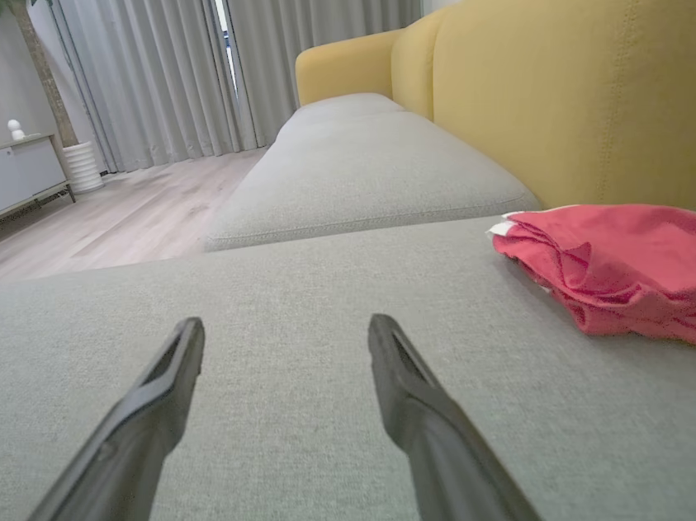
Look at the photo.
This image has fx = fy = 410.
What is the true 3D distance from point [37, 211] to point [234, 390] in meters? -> 3.291 metres
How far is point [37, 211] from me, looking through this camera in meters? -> 2.664 metres
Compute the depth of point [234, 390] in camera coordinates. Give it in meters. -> 0.240 metres
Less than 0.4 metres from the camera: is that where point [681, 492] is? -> yes
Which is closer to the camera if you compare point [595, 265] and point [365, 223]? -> point [595, 265]
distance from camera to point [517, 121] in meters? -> 0.806 metres
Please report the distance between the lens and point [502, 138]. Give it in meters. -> 0.881 metres
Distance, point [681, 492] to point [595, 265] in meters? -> 0.118 metres
